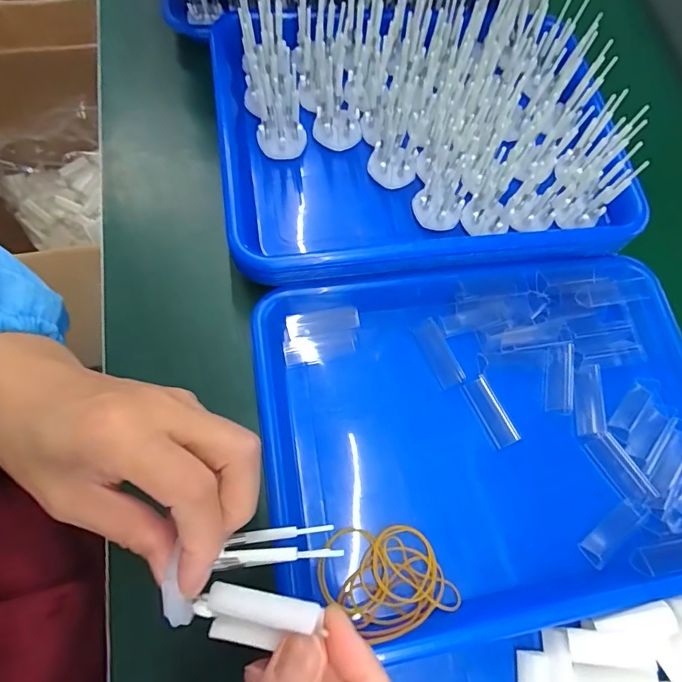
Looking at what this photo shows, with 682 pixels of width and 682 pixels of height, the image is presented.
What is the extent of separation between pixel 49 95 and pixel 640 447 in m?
0.899

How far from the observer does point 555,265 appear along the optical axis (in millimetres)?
360

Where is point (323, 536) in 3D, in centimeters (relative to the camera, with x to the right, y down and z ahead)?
(-1.0, 13.0, 29.2)

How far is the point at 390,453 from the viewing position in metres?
0.323

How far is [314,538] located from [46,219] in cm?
82.1

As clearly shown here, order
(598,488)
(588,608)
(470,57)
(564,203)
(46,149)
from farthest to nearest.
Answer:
(46,149)
(470,57)
(564,203)
(598,488)
(588,608)

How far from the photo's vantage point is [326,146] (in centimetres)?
37.5

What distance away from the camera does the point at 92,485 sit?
198 mm

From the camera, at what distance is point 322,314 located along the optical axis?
34.0 centimetres

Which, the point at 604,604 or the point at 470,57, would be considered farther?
the point at 470,57

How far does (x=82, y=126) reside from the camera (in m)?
0.780

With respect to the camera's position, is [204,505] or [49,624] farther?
[49,624]

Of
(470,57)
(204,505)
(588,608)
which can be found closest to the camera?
(204,505)

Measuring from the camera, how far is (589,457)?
0.324m

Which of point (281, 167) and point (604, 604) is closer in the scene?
point (604, 604)

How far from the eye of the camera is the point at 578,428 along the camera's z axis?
1.083 ft

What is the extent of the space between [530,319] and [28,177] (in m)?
0.903

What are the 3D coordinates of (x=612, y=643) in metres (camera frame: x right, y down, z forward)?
(0.164, 0.182, 0.253)

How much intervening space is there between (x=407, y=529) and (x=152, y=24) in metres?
0.484

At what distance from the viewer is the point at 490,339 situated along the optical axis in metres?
0.347

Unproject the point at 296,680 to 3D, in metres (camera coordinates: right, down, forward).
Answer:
(-0.016, 0.125, 0.161)

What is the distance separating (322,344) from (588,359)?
8.29 inches

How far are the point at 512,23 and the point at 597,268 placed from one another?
0.229 meters
